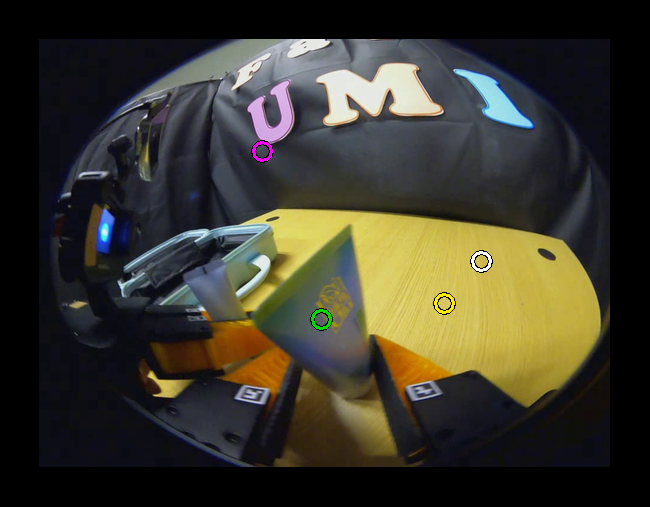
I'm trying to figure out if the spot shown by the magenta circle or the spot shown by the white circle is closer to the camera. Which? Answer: The spot shown by the white circle.
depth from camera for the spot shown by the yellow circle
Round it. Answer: 19cm.
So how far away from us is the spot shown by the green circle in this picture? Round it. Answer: 7cm.
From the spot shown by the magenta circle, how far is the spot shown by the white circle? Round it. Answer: 84cm.
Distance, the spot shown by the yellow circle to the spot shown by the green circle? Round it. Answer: 20cm.
